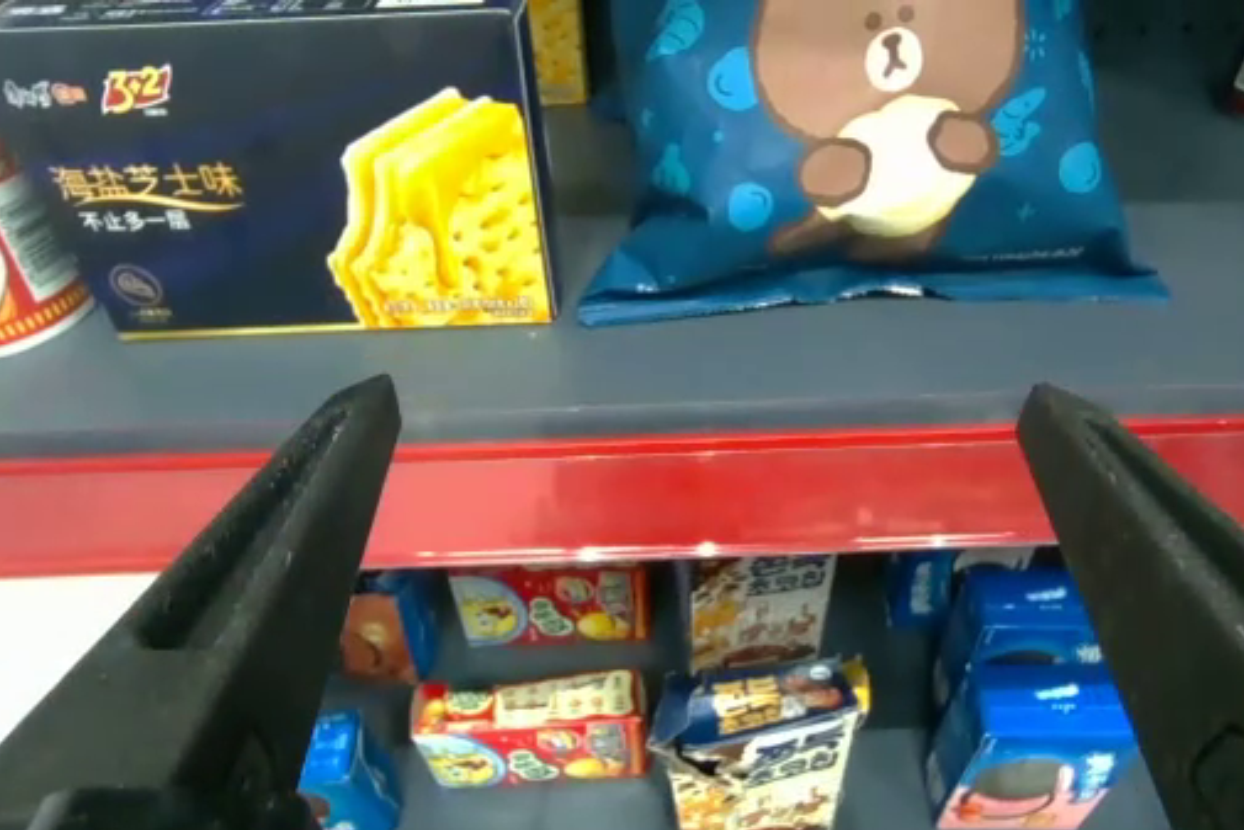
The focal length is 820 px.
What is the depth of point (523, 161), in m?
0.249
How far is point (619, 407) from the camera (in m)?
0.259
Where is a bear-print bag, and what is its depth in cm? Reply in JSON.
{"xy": [873, 163], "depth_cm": 25.8}
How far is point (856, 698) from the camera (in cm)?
46.4
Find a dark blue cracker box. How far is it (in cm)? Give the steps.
Pixel: (277, 149)
Edges: (27, 171), (539, 153)
Apparent size = √((539 − 27)² + (171 − 153)²) = 512 px
Real size ≈ 16.2 cm
Depth = focal length × real size / apparent size = 820 × 16.2 / 512 = 25.9 cm
